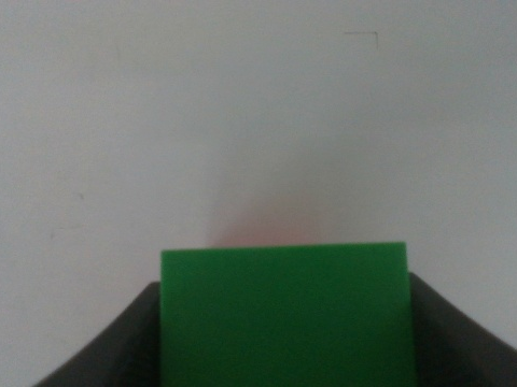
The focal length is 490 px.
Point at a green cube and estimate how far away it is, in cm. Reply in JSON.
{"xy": [287, 316], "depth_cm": 10.6}
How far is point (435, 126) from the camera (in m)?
0.214
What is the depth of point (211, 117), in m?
0.213
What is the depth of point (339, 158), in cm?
21.1
